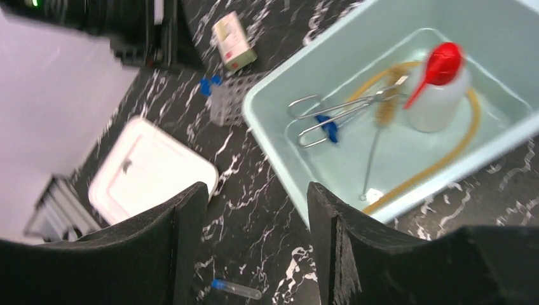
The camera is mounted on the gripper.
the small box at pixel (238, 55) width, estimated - 6 cm
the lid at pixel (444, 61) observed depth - 26 cm
